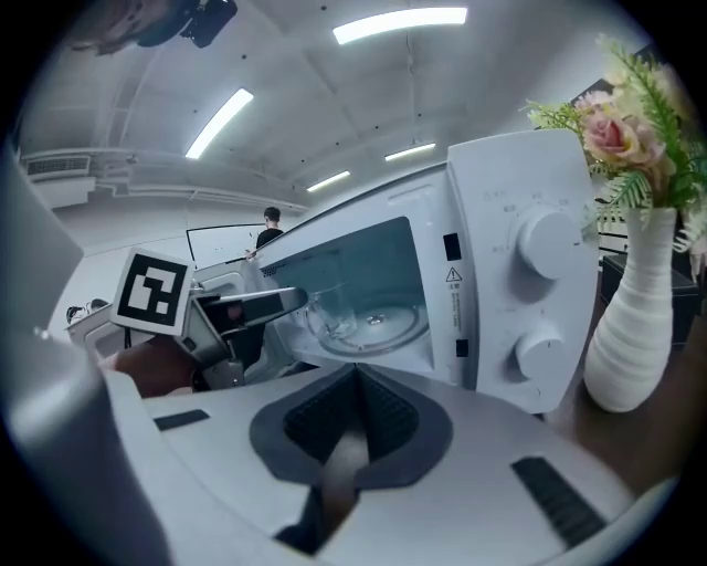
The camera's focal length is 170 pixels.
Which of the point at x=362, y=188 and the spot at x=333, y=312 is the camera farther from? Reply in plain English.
That's the point at x=362, y=188.
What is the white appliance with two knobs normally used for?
Heating food
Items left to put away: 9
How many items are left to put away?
There are 9 items left to put away.
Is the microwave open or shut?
Open
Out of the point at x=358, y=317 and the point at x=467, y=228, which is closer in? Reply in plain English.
The point at x=467, y=228.
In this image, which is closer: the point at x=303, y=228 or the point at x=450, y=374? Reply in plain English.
The point at x=450, y=374 is nearer the lens.
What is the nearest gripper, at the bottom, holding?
Nothing visible
